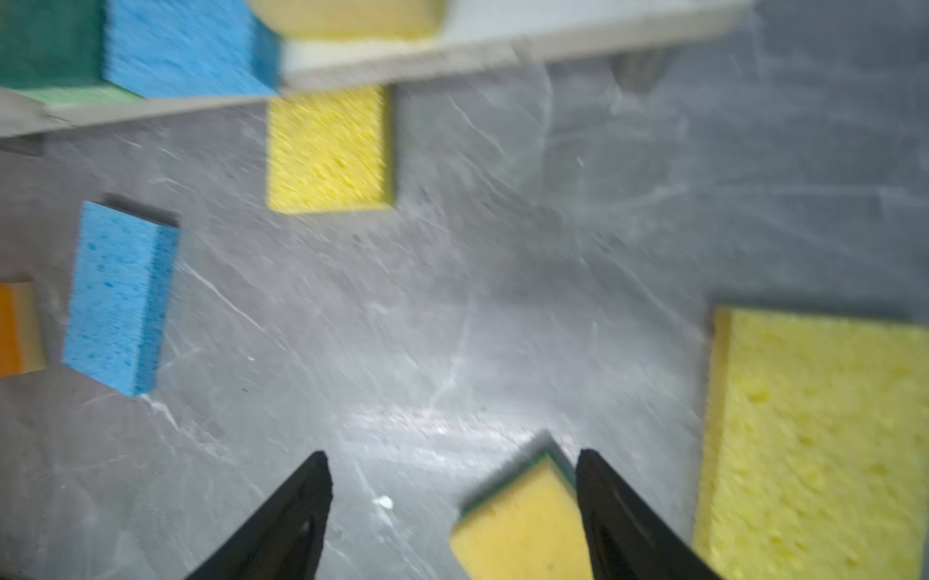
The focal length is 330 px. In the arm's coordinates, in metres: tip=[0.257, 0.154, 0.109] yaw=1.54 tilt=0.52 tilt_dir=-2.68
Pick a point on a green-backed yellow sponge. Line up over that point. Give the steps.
Green-backed yellow sponge: at (517, 527)
Going straight down, the gripper lands at: (493, 371)
Gap right in the picture ≈ 0.014 m
Gap up in the picture ≈ -0.070 m
Picture right, in the arm's axes = (cos(yaw), sin(yaw)) = (cos(1.54), sin(1.54)) = (0.031, 1.000)
Picture up, in the arm's axes = (-sin(yaw), cos(yaw)) = (-1.000, 0.031)
Move = gap right × picture right + gap up × picture up = 0.014 × (0.031, 1.000) + (-0.070) × (-1.000, 0.031) = (0.070, 0.012) m
Goal = tip + move = (0.257, 0.154) + (0.070, 0.012) = (0.327, 0.166) m
Length of the move = √(0.070² + 0.012²) = 0.071 m
Lined up already (within 0.02 m)? 0.071 ≥ 0.02, so no
